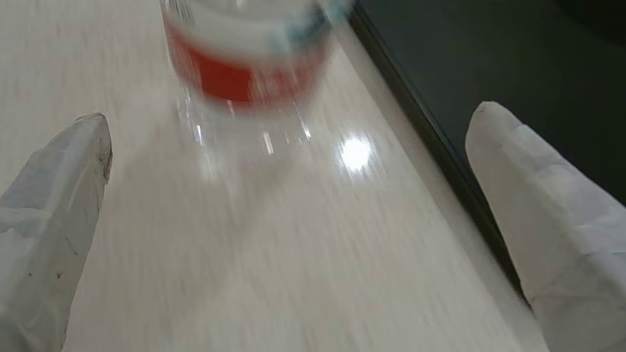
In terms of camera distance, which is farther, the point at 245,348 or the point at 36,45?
the point at 36,45

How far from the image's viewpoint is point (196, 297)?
0.693ft

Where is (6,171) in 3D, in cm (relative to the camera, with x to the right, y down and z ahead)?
(-15.1, -0.2, 22.1)

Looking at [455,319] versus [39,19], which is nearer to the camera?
[455,319]

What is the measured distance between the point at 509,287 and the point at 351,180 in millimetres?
85

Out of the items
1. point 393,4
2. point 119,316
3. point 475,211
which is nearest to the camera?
point 119,316

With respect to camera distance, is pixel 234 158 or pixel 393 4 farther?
pixel 393 4

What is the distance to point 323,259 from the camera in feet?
0.74

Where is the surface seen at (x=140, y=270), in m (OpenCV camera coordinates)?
(-0.078, 0.043, 0.212)

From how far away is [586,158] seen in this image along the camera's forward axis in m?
0.26

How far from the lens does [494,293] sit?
0.762ft

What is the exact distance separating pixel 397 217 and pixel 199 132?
10.6cm

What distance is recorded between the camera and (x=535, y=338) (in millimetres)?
227

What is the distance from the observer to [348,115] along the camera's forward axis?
0.853 ft

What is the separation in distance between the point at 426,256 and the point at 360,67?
0.355 ft

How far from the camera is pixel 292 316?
0.704 ft

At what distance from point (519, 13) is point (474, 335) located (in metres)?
0.19

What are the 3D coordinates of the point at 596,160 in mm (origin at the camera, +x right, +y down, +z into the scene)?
(139, -8, 264)

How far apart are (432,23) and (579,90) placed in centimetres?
8.5

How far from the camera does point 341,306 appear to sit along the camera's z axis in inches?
8.65

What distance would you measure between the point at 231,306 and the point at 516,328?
0.408 feet

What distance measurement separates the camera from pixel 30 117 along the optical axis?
0.768ft

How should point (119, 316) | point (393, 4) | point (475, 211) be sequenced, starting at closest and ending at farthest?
point (119, 316) → point (475, 211) → point (393, 4)
